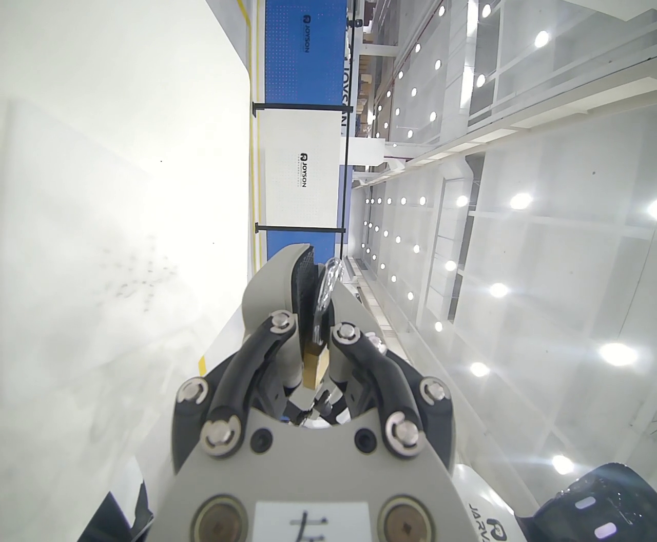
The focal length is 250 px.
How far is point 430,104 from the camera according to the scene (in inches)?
345.87

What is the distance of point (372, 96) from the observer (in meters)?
10.696

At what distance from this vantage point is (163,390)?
0.341 meters

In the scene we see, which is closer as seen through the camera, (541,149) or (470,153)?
(541,149)

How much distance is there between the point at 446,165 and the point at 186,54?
10823 mm

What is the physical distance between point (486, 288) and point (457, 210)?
9.769ft

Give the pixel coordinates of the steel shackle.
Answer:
(328, 287)

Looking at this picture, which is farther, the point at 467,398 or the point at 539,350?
the point at 467,398

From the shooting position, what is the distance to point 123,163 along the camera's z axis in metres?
0.236

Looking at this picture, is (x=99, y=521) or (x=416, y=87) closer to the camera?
(x=99, y=521)

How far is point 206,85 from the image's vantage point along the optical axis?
1.271ft

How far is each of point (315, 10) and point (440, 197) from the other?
8.247 meters

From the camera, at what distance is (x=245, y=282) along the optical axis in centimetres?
73.3

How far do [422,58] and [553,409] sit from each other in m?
12.461

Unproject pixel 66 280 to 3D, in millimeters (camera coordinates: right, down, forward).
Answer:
(-204, 7, 186)

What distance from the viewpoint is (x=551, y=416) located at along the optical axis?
5.971 metres

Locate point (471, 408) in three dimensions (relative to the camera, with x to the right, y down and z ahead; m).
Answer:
(4.948, 4.442, 7.748)

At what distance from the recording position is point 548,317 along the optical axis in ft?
20.738
